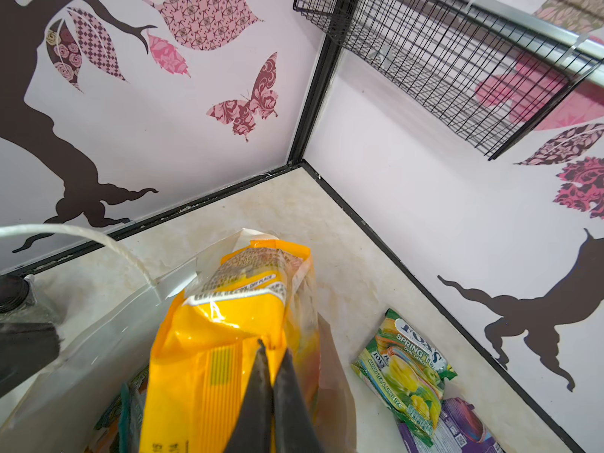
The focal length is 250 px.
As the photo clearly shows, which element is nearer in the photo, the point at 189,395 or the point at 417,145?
the point at 189,395

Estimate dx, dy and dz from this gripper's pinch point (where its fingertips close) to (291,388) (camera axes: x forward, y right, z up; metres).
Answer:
(-0.022, 0.010, 0.004)

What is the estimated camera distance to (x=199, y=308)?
10.4 cm

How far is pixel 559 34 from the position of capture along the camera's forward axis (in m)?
0.340

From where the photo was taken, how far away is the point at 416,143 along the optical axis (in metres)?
0.535

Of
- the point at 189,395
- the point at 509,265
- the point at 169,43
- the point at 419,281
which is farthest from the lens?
the point at 419,281

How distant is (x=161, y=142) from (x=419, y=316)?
607 millimetres

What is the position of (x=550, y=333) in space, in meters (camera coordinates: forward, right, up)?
(0.512, 0.430, -0.174)

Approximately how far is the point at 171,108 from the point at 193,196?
0.232m

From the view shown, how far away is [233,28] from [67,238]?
0.477 metres

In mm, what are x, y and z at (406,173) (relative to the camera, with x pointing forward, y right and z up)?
(571, 219, 109)

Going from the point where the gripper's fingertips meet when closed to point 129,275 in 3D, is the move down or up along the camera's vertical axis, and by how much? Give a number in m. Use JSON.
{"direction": "down", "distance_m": 0.034}

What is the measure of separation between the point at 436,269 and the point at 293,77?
510 millimetres

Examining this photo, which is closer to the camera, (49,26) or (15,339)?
(15,339)

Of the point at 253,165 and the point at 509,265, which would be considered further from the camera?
the point at 253,165

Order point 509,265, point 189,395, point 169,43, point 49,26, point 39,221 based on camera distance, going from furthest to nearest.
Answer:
point 509,265 > point 39,221 > point 169,43 > point 49,26 > point 189,395

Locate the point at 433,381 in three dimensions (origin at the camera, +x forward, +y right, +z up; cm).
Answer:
(45.1, 20.7, -23.3)

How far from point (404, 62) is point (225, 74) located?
12.89 inches

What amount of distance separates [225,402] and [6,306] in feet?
1.197

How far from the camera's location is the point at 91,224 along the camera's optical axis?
1.512 ft

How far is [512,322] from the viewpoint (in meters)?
0.545

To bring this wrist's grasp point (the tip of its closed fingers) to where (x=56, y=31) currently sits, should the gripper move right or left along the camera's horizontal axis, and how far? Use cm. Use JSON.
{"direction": "left", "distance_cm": 27.3}

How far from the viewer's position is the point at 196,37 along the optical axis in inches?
14.23

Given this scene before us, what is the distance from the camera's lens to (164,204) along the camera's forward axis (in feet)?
1.829

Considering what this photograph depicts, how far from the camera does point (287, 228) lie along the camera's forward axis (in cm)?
58.2

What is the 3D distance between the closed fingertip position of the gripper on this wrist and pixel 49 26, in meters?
0.408

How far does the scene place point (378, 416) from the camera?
430 mm
